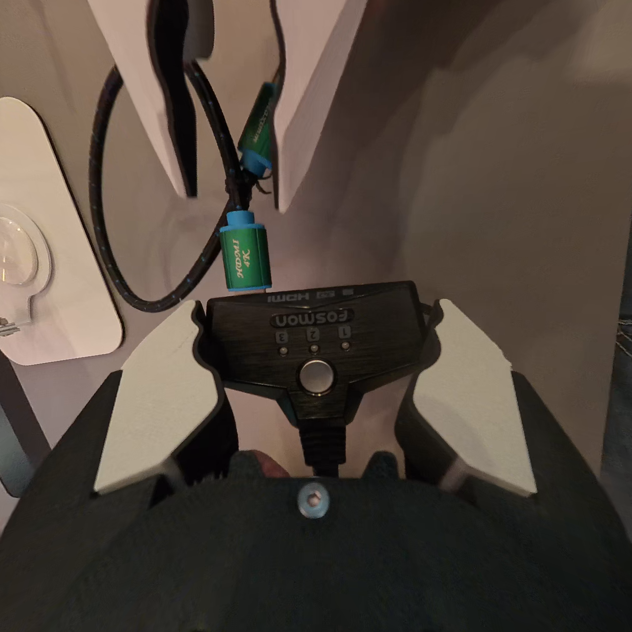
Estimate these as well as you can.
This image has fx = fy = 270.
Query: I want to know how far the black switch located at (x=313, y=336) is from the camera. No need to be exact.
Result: 0.11 m
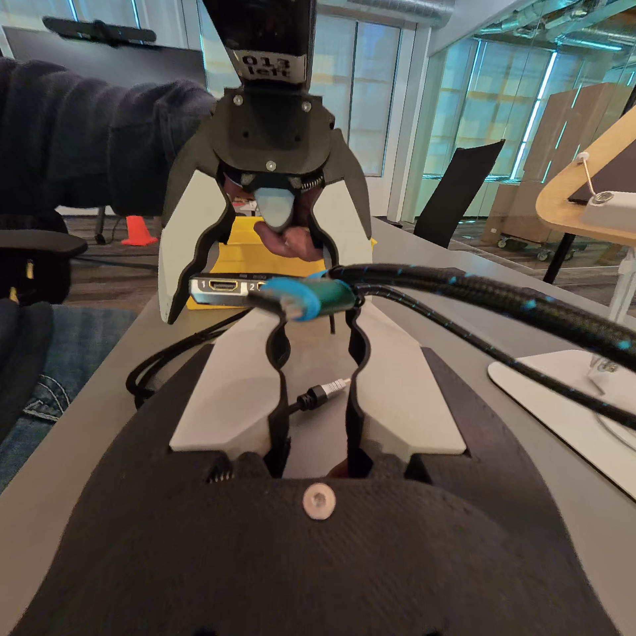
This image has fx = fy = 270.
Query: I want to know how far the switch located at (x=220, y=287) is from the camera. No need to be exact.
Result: 0.15 m
